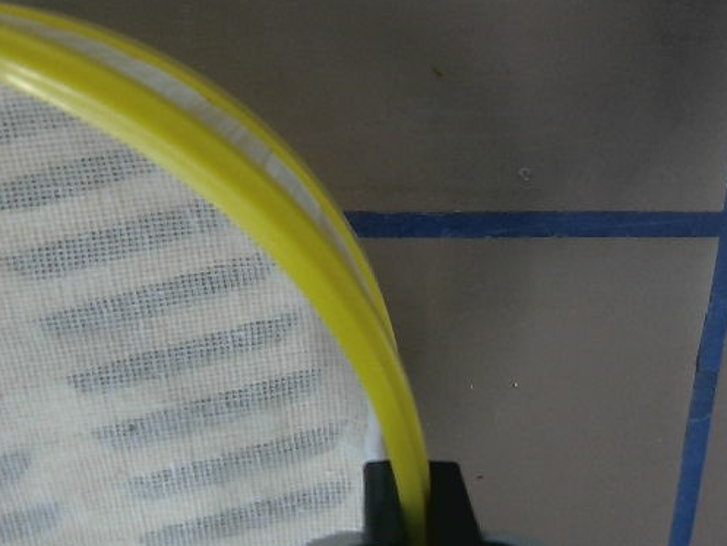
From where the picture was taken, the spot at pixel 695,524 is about 30.1 centimeters away.
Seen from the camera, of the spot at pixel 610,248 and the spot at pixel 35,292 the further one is the spot at pixel 610,248.
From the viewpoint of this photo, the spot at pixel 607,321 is 26.9 centimeters away.
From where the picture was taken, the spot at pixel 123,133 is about 9.9 centimeters away.
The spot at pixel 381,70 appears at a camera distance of 23.4 centimeters.
